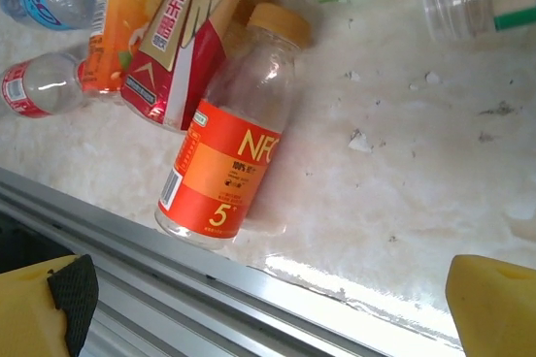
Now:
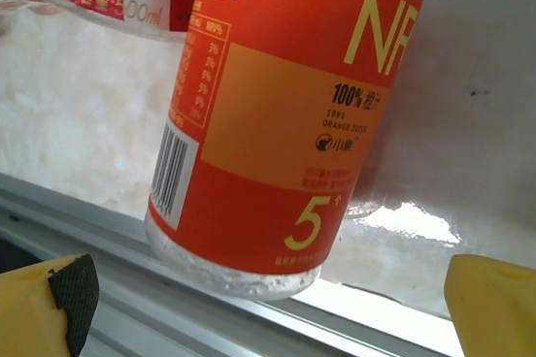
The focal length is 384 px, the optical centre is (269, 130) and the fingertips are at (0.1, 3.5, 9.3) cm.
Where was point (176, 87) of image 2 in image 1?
[178, 155]
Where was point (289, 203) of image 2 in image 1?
[212, 204]
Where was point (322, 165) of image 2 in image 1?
[227, 191]
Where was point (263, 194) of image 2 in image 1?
[203, 198]
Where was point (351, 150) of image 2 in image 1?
[240, 188]
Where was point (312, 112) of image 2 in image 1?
[224, 170]
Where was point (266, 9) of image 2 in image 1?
[212, 132]
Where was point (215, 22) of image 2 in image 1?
[195, 133]
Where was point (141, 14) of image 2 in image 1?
[170, 123]
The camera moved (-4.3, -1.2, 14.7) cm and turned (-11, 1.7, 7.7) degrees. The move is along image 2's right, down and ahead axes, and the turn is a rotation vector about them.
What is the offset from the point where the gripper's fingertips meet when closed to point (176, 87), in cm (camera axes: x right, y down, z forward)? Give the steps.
In image 1: (178, 155)
Lens distortion: small, but the parallax is too slight for a reliable depth
Depth by eye ≈ 9.8 cm
Right of the camera = (x − centre x) × depth ÷ focal length = (176 − 269) × 9.8 ÷ 384 = -2.4 cm
Down from the camera = (y − centre y) × depth ÷ focal length = (87 − 130) × 9.8 ÷ 384 = -1.1 cm
Offset = (right, down, depth) − fingertips = (-2.4, -1.1, 9.8) − (0.1, 3.5, 9.3) = (-2.5, -4.6, 0.5) cm
Would the fingertips close on that exact spot? no
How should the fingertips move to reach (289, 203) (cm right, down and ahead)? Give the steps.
In image 1: (212, 204)
Lens distortion: small
Corrected for the turn = (212, 204) rotated by (11, -1.7, -7.7) degrees = (207, 137)
Shift in x = 207 − 289 = -82 px
Pixels from centre = 207 − 269 = -62 px
Depth = (focal length × move right − pixels from centre × move ahead) ÷ shift = (384 × (-4.3) − (-62) × 14.7) ÷ (-82) = (-1651.2 − (-911.4)) ÷ (-82) = -739.8 ÷ (-82) = 9.0 cm
Right of the camera = (x − centre x) × depth ÷ focal length = (289 − 269) × 9.0 ÷ 384 = 0.5 cm
Down from the camera = (y − centre y) × depth ÷ focal length = (203 − 130) × 9.0 ÷ 384 = 1.7 cm
Offset = (right, down, depth) − fingertips = (0.5, 1.7, 9.0) − (0.1, 3.5, 9.3) = (0.4, -1.8, -0.3) cm
Would the fingertips close on that exact spot? maybe
